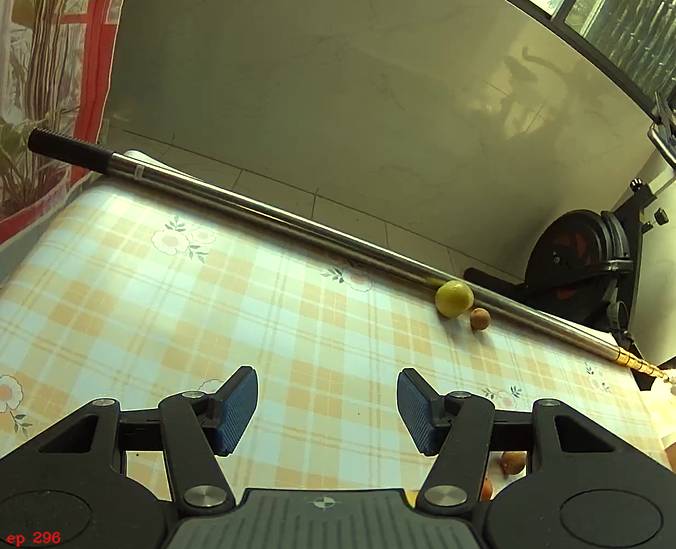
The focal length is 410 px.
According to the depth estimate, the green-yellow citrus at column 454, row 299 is 18.7 in from the camera.
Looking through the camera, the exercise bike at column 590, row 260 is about 47.9 in away.
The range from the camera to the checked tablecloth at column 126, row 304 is 12.5 in.
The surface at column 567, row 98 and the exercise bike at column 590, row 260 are 23.6 in apart.
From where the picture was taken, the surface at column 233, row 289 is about 15.1 in away.
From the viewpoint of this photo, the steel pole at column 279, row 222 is 18.3 in away.
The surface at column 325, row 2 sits 43.1 in from the camera.
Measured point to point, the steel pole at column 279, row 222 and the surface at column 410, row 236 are 47.8 in apart.
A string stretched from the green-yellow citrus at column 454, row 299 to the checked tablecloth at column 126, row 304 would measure 14.1 in.
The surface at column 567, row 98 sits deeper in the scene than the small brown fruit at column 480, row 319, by 29.3 in.
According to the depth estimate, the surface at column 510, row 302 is 21.3 in from the camera.
